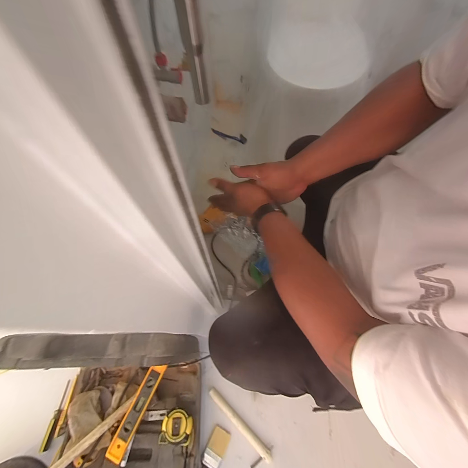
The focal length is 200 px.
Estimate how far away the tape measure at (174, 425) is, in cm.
47.0
